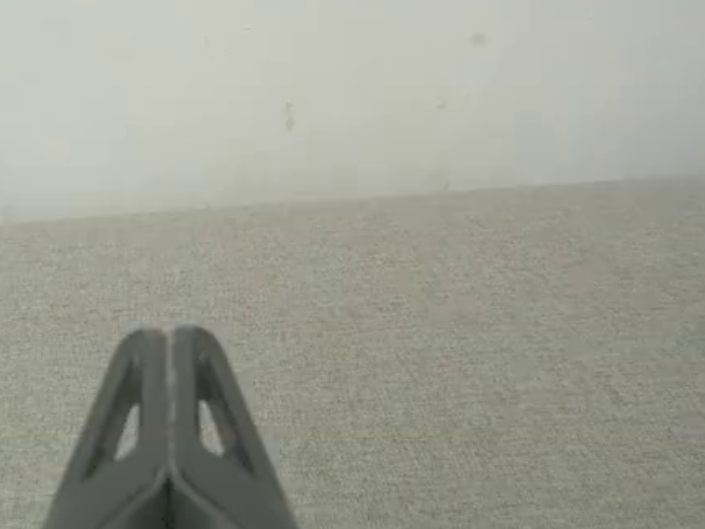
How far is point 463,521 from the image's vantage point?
0.870ft

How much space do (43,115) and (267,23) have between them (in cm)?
16.5

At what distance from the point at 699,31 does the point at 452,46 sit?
0.175 metres

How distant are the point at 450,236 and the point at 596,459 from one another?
15.5cm

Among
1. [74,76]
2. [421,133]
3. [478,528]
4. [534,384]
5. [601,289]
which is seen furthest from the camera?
[421,133]

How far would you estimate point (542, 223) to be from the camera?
44.1cm

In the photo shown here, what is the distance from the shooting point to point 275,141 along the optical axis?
58.1cm

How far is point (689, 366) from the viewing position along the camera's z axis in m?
0.342

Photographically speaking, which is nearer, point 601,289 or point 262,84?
point 601,289

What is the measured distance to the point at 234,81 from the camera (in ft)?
1.796

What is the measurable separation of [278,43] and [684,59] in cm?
29.0

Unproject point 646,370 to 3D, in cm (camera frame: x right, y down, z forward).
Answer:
(10.9, 4.0, 33.6)

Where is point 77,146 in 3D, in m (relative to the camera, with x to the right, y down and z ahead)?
(-0.193, -0.082, 0.548)

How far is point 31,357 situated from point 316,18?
0.316m

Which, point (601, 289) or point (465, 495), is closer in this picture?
point (465, 495)

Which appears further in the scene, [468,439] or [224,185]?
[224,185]

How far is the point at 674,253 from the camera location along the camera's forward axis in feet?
1.384

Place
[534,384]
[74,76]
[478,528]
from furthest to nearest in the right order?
[74,76], [534,384], [478,528]

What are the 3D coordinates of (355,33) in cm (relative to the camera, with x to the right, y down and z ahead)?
(0.1, -15.3, 54.8)

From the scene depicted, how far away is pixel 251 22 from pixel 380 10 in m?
0.085

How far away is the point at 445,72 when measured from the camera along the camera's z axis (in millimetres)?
580

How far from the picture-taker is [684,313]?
0.373m

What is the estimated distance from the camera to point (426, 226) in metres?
0.433
